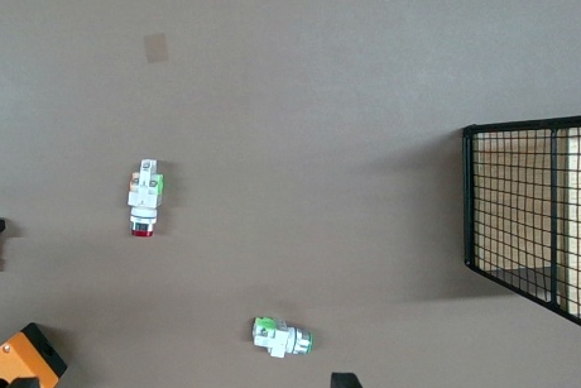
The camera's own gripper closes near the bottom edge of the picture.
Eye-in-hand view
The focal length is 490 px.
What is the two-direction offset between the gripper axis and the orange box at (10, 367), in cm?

left by 21.1 cm, down by 14.2 cm

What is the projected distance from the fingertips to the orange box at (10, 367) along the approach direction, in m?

0.336 m

